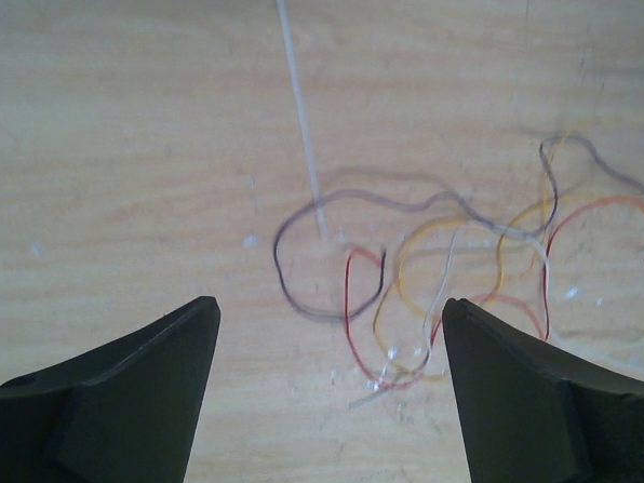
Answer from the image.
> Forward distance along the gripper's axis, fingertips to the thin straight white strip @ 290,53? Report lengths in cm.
21.9
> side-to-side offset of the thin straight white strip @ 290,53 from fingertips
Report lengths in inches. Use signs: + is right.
-0.7
